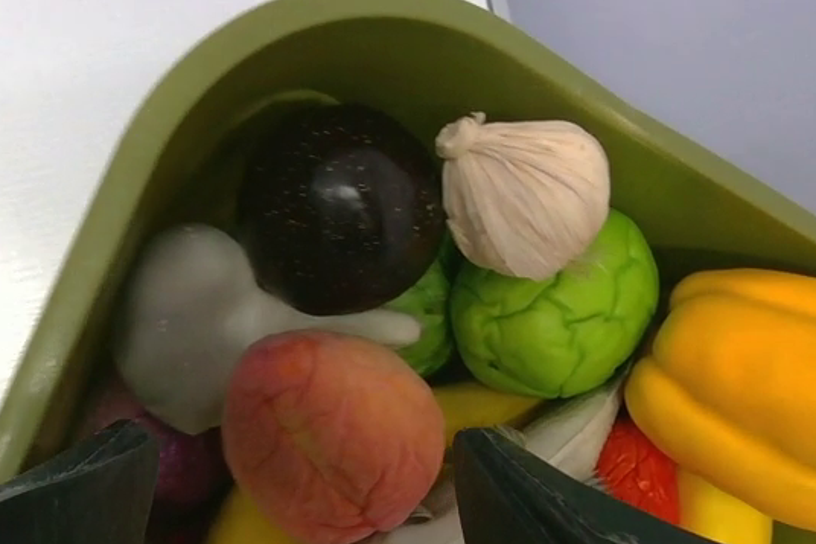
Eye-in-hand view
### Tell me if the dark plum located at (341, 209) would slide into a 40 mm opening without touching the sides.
Nope.

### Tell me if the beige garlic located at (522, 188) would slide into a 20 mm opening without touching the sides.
Nope.

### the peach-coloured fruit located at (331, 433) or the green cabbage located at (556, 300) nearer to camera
peach-coloured fruit

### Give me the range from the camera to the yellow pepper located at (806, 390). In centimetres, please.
18

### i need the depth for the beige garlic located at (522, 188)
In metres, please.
0.17

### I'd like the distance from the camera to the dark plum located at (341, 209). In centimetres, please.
18

